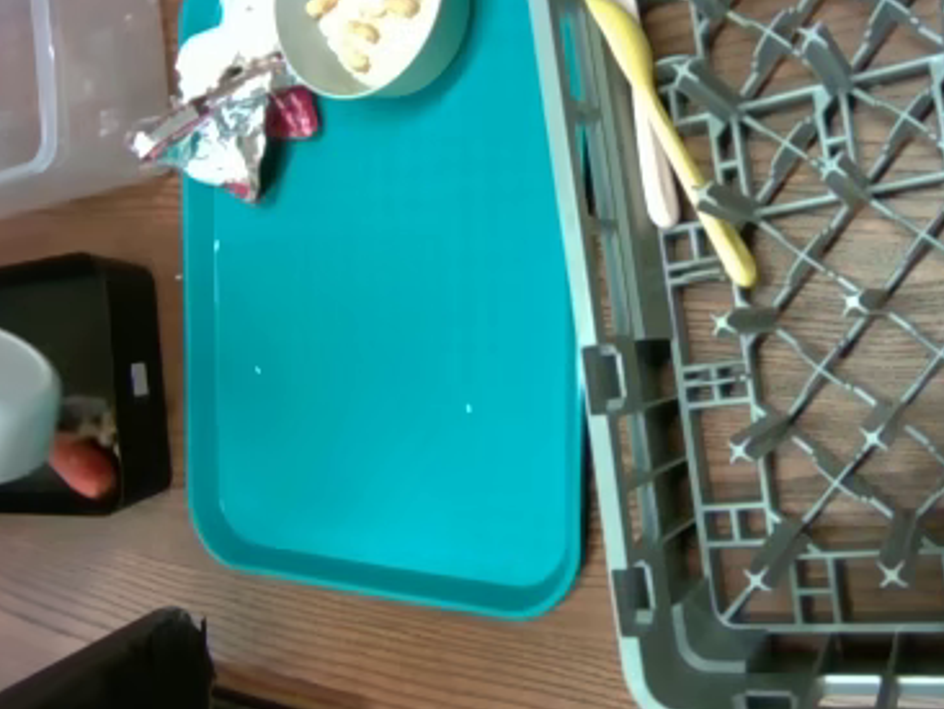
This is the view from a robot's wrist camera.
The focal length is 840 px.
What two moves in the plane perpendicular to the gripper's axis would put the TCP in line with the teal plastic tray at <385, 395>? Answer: The sideways and vertical offset from the gripper's axis to the teal plastic tray at <385, 395> is 13.5 centimetres to the left and 17.2 centimetres down.
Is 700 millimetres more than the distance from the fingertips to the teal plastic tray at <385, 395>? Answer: yes
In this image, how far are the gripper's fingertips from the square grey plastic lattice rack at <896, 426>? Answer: Close to 32.8 centimetres.
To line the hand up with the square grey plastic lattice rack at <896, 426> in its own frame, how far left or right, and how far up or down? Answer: It's 13.8 centimetres to the right and 12.4 centimetres down.
